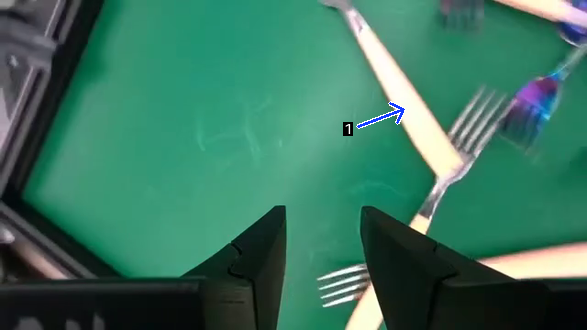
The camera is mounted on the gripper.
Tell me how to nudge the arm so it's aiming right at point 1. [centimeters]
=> 6.3 cm right and 2.3 cm up in the gripper frame.
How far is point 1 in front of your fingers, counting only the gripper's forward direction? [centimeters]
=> Approx. 11.1 cm.
